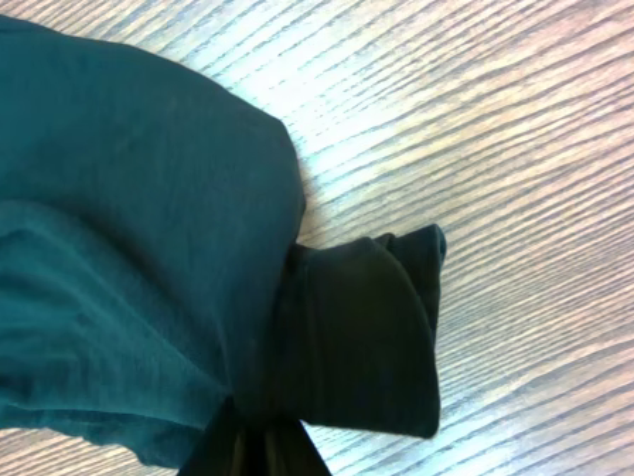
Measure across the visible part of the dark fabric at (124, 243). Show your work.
True size ≈ 23.0 cm
Endpoints: (124, 46), (124, 445)
Apparent size = 445 - 46 = 399 px
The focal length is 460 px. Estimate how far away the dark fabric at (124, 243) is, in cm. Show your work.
Depth = focal length × true size / apparent size = 460 × 23.0 / 399 = 26.5 cm
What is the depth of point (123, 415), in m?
0.27
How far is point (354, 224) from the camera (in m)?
0.26
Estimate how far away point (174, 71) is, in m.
0.25
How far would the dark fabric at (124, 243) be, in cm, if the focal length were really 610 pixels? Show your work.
Depth = focal length × true size / apparent size = 610 × 23.0 / 399 = 35.2 cm
